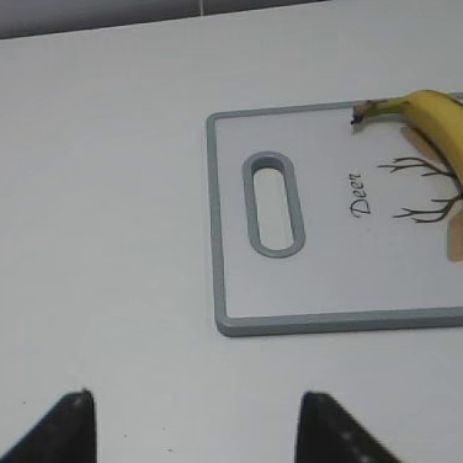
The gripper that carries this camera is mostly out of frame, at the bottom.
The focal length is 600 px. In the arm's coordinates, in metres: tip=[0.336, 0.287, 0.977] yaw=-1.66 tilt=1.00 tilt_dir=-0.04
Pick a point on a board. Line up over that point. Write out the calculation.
Board: at (341, 314)
Where the gripper would land: below the picture
Error right in the picture ≈ 0.083 m
Error up in the picture ≈ 0.168 m
Picture right, in the arm's axes = (cos(yaw), sin(yaw)) = (cos(-1.66), sin(-1.66)) = (-0.089, -0.996)
Picture up, in the arm's axes = (-sin(yaw), cos(yaw)) = (0.996, -0.089)
Move = error right · picture right + error up · picture up = 0.083 · (-0.089, -0.996) + 0.168 · (0.996, -0.089) = (0.160, -0.098) m
Goal = tip + move = (0.336, 0.287) + (0.160, -0.098) = (0.496, 0.189) m
Distance to move = √(0.160² + (-0.098)²) = 0.188 m
Lined up before moving (within 0.02 m)? 0.188 ≥ 0.02, so no
